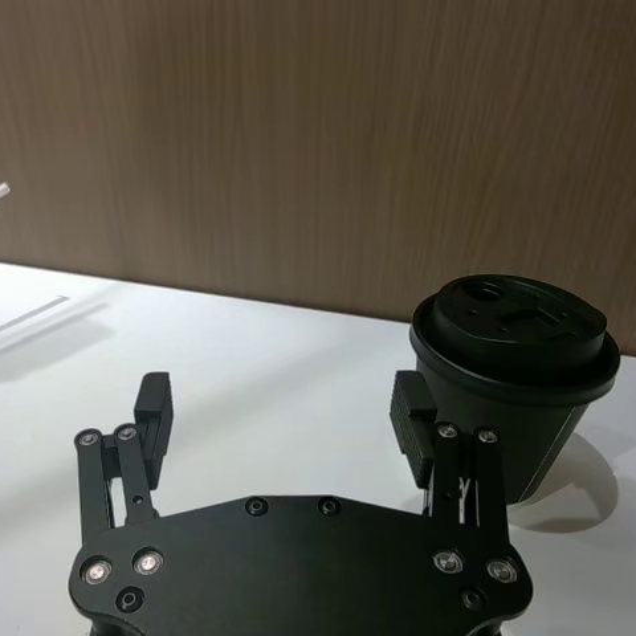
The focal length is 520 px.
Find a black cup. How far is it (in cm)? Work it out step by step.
Position in the image: (516, 354)
Edges: (450, 282), (572, 429)
Size in pixels = sqrt((572 - 450)**2 + (429 - 282)**2) = 191 px
Actual size ~ 8.4 cm
Distance from the camera = focal length * actual size / size in pixels = 520 * 8.4 / 191 = 22.9 cm
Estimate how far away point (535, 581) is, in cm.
24.4
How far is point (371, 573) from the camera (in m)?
0.106
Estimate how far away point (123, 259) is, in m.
0.485
